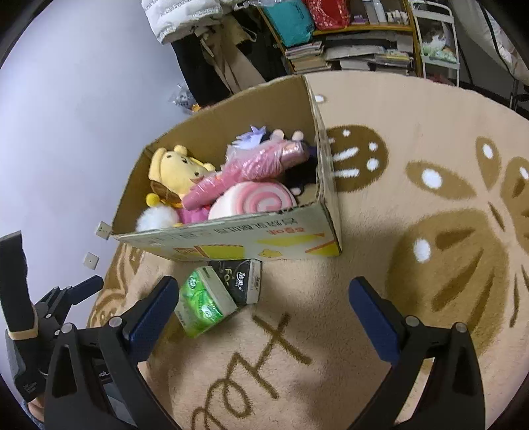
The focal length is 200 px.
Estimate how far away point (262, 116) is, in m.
0.204
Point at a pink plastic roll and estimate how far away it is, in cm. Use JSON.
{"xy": [251, 165], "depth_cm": 16.5}
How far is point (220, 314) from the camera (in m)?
0.167
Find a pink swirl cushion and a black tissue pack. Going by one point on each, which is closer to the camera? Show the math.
Pink swirl cushion: at (254, 201), depth: about 17.3 cm
Black tissue pack: at (243, 281), depth: about 19.5 cm
Depths: 17.3 < 19.5
Closer: pink swirl cushion
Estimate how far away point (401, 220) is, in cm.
16.7
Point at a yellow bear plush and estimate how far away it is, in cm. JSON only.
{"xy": [175, 172], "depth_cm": 23.2}
